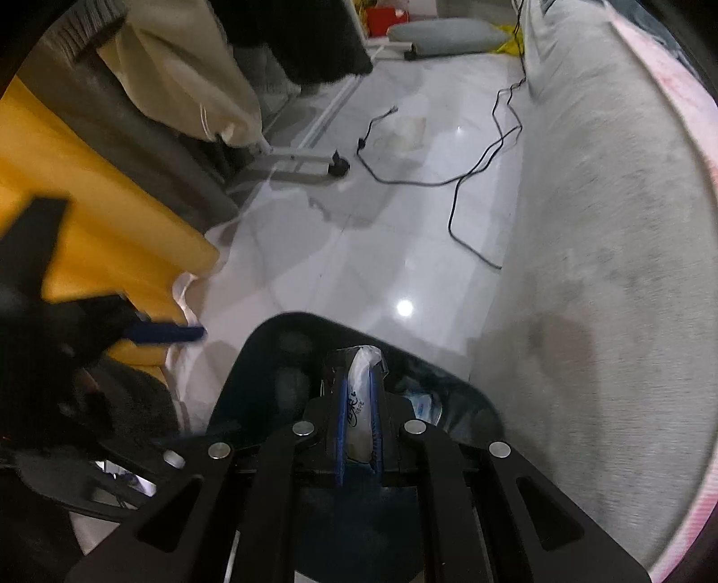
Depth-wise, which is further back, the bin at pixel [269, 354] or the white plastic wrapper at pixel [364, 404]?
Out of the bin at pixel [269, 354] and the white plastic wrapper at pixel [364, 404], the one further from the camera is the bin.
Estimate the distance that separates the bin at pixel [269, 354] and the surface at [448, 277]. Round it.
The actual distance between the bin at pixel [269, 354] and the surface at [448, 277] is close to 0.36 meters.
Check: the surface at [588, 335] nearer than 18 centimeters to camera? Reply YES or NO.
YES
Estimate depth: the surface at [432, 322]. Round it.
The surface at [432, 322] appears at a camera distance of 0.46 meters.
